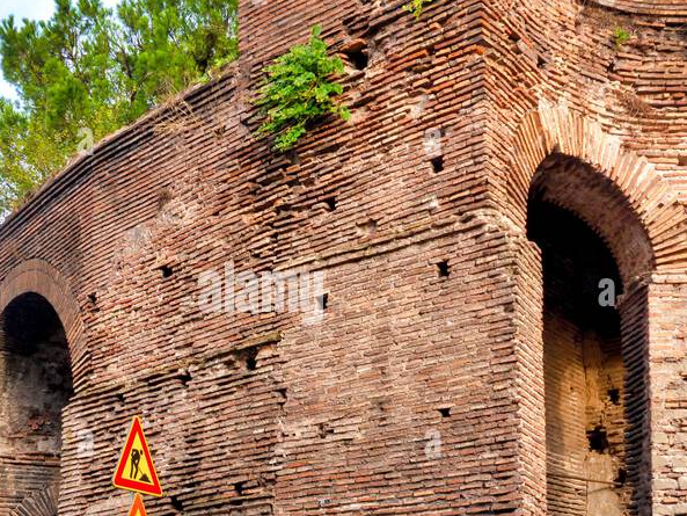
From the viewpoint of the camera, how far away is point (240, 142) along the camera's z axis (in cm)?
1068

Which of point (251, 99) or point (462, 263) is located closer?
point (462, 263)

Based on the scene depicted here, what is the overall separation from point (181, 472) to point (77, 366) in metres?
2.62

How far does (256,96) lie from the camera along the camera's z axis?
1050 centimetres

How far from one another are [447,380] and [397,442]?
0.60m

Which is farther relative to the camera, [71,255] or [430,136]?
[71,255]

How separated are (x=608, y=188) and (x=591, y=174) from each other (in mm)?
183

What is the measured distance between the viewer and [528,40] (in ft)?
31.2

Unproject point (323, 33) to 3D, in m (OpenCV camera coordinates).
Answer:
(-0.17, -1.83, 10.04)

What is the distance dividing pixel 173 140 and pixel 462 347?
14.2 ft

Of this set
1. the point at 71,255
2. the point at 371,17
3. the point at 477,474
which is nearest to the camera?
the point at 477,474

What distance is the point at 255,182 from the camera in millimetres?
10440

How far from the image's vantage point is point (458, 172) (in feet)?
28.9

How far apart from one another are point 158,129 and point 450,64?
12.6ft

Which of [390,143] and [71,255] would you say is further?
[71,255]

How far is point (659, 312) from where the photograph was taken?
944cm

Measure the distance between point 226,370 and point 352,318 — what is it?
64.6 inches

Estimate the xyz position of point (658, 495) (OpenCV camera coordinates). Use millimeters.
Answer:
(2349, 1777, 9092)

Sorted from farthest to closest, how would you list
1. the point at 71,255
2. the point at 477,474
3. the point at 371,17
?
the point at 71,255
the point at 371,17
the point at 477,474

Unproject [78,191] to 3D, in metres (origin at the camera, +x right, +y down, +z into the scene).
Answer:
(-2.91, -0.73, 13.18)

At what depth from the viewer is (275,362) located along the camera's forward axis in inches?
387

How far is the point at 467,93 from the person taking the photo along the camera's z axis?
888cm

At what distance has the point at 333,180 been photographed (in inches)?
382
